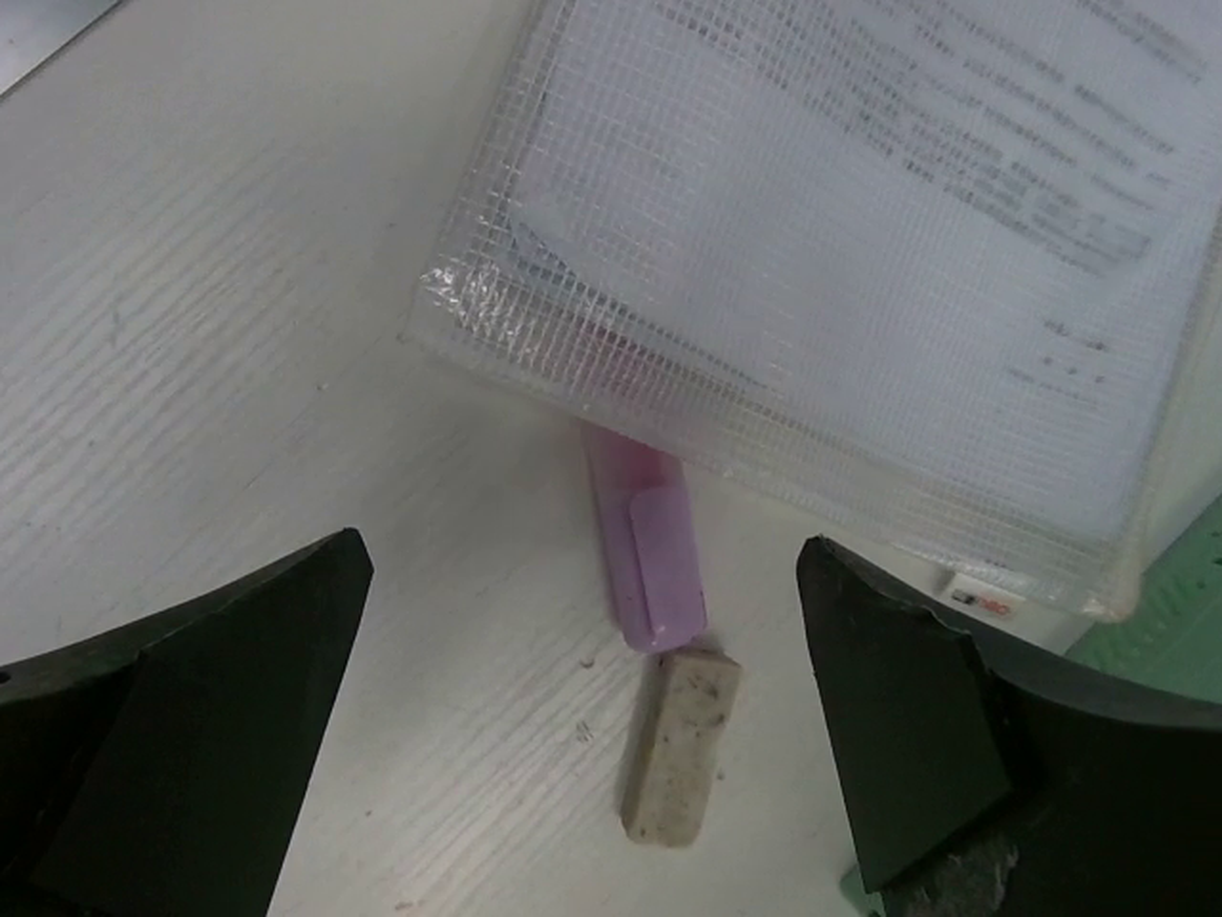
<question>Edge to edge, how wide is the dirty beige eraser? Report lengths in metres.</question>
<answer>0.022 m</answer>
<question>Let me know the length of the dirty beige eraser. Report lengths in metres.</question>
<answer>0.056 m</answer>
<question>What depth does the camera see the dirty beige eraser at? Report lengths in metres.</question>
<answer>0.203 m</answer>
